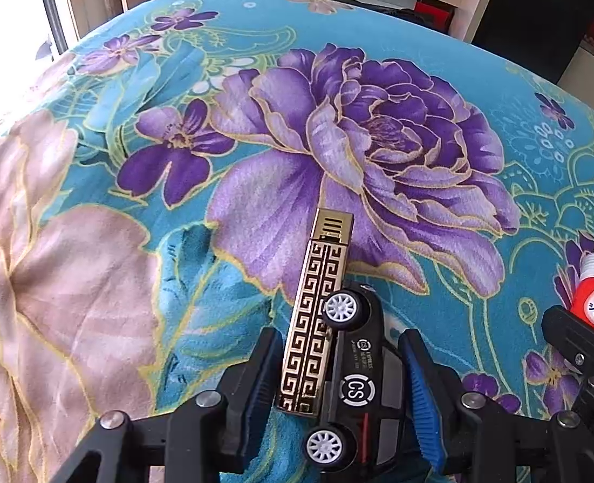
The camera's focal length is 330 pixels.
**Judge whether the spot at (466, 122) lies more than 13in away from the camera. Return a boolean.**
false

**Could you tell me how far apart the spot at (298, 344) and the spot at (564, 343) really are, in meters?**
Estimated: 0.120m.

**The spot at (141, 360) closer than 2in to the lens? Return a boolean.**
false

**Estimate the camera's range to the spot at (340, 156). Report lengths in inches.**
The spot at (340, 156) sits about 6.7in away.

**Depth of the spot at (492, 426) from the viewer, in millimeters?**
Approximately 57mm.

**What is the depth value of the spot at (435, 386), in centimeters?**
Around 7.7cm.

